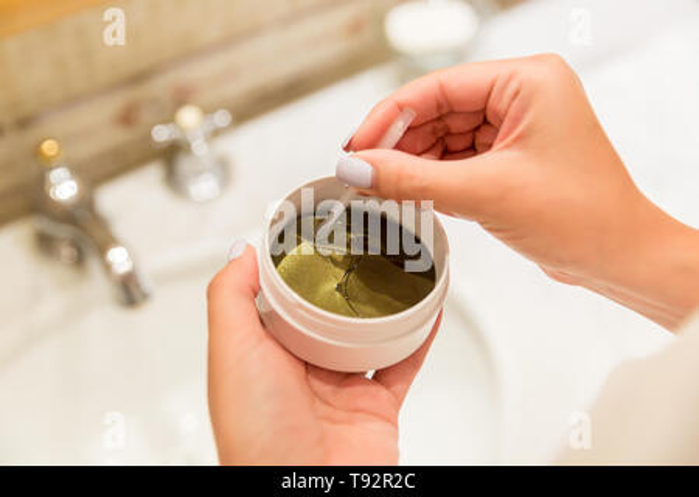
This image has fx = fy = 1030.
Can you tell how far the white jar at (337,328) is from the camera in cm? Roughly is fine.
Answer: 42 centimeters
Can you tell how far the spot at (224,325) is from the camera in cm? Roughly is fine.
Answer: 46 centimeters
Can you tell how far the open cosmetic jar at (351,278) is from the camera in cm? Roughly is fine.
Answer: 46 centimeters
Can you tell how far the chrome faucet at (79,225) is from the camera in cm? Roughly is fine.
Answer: 55 centimeters
